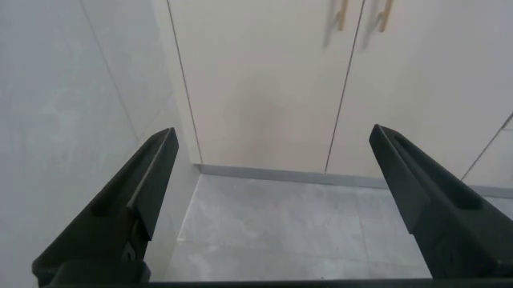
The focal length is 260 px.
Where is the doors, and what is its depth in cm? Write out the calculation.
Location: (264, 80)
Edge pixels: (186, 86), (342, 86)
Apparent size = 342 - 186 = 156 px
Physical size: about 38.8 cm
Depth = focal length * physical size / apparent size = 260 * 38.8 / 156 = 64.7 cm
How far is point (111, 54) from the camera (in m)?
0.44
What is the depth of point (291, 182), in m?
0.94
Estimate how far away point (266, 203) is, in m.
0.87
